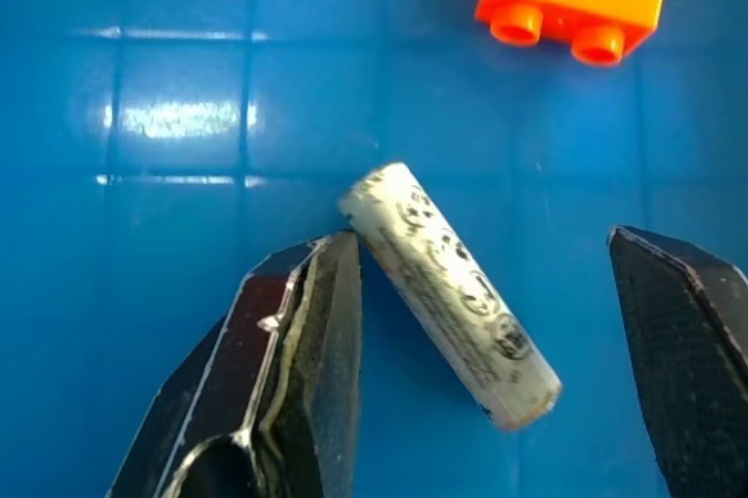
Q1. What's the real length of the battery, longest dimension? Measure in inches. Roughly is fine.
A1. Approximately 2 inches.

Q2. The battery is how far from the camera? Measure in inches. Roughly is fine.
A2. Approximately 4 inches.

